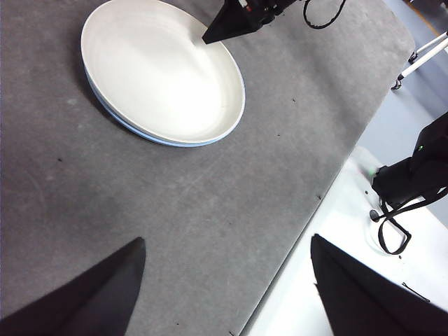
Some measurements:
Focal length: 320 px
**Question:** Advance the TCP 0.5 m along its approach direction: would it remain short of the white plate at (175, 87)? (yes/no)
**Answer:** No

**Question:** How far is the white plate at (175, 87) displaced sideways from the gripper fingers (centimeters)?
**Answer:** Left: 7.0 cm

